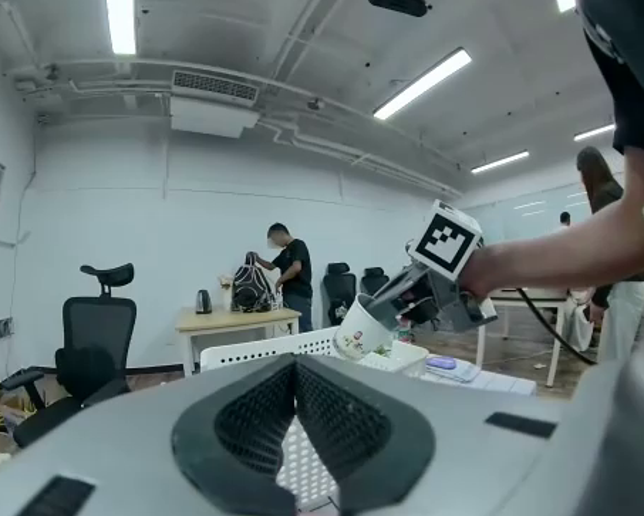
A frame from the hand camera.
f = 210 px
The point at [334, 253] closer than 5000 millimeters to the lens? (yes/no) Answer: yes
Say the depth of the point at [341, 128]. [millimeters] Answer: 3255 millimeters
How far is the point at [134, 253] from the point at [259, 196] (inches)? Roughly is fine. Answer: 66 inches
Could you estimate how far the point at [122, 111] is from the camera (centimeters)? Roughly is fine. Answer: 162 centimeters
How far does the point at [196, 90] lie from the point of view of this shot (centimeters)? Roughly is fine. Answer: 153 centimeters
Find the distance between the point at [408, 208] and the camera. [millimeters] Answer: 4473 millimeters
